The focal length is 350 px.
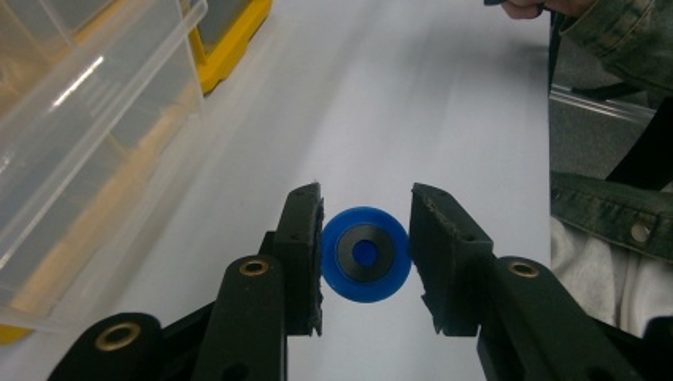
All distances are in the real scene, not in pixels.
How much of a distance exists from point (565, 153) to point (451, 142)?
1.120 meters

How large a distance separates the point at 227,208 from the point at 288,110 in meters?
0.119

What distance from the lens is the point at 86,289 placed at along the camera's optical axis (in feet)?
0.809

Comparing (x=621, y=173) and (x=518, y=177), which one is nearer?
(x=518, y=177)

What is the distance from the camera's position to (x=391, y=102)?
1.177 feet

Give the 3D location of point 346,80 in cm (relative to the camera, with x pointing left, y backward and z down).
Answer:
(-1.1, -37.1, -11.9)

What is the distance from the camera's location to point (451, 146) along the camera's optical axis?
0.334 metres

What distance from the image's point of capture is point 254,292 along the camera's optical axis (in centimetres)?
6.3

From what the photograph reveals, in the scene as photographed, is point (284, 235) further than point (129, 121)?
No

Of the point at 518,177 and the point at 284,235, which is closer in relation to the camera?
the point at 284,235

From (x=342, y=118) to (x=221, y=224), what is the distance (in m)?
0.154

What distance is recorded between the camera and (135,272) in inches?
10.06

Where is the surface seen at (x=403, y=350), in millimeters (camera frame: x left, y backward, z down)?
(-47, -242, 112)

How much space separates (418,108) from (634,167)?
34.6 centimetres

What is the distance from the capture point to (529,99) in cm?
37.1

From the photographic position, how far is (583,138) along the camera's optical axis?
1.245 metres

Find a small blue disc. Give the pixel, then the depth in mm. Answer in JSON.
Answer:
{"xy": [365, 256], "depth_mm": 89}

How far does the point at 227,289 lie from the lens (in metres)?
0.063
